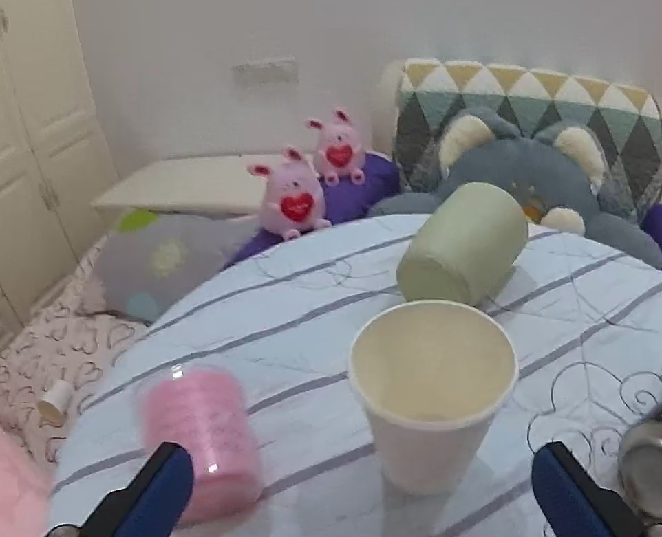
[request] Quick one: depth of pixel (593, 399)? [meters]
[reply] 0.229 m.
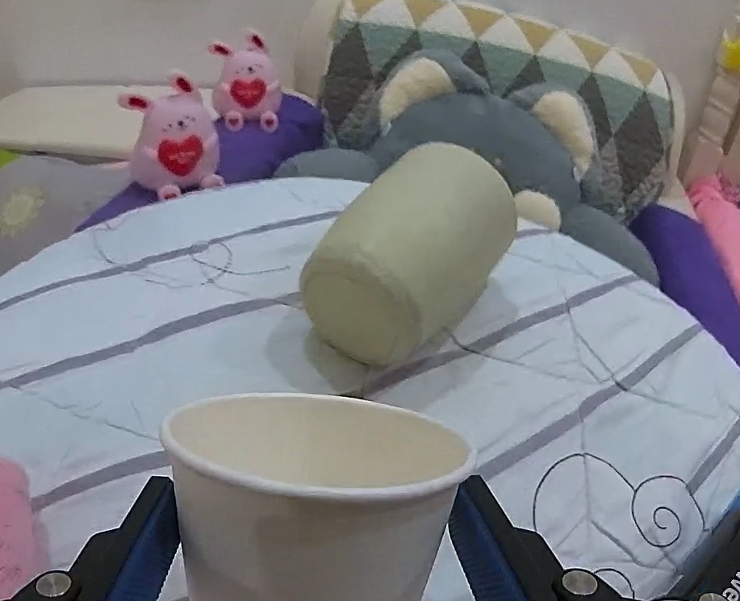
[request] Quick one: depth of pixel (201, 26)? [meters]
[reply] 1.081 m.
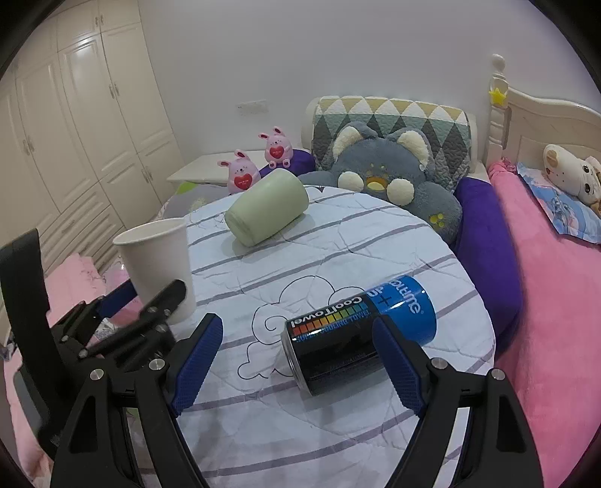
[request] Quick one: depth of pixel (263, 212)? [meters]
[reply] 0.294 m.
